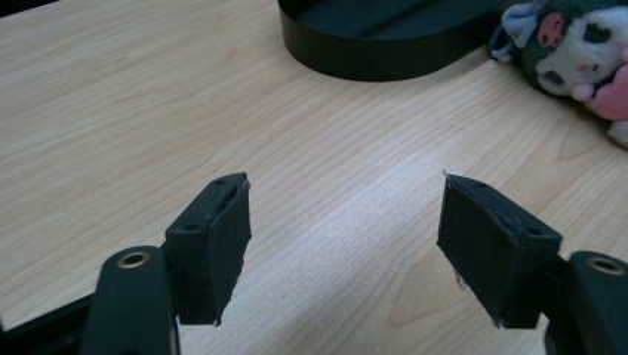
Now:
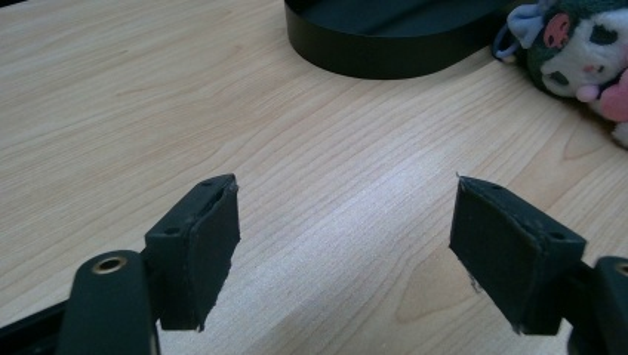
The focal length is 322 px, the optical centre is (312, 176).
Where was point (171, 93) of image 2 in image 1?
[168, 99]
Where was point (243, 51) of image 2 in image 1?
[239, 55]
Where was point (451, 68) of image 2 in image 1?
[446, 69]
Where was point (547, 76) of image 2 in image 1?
[542, 75]
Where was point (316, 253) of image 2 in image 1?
[310, 257]
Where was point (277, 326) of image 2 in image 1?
[271, 330]
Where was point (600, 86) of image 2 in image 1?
[595, 85]
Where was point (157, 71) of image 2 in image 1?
[155, 78]
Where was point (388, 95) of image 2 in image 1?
[383, 97]
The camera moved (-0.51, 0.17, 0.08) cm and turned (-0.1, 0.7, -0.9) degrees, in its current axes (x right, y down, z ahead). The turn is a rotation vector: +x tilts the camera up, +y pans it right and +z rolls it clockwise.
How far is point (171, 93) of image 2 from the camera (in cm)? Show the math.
In image 1: (168, 99)
Lens distortion: small
Corrected for the turn = (168, 99) rotated by (0.1, -0.7, 0.9) degrees = (164, 96)
Parallax in x = 164 - 171 = -7 px, too small to triangulate
Depth: about 22.3 cm
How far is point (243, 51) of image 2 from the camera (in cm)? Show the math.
In image 1: (239, 55)
Lens distortion: small
Corrected for the turn = (239, 55) rotated by (0.1, -0.7, 0.9) degrees = (237, 53)
Parallax in x = 237 - 243 = -6 px, too small to triangulate
Depth: about 25.3 cm
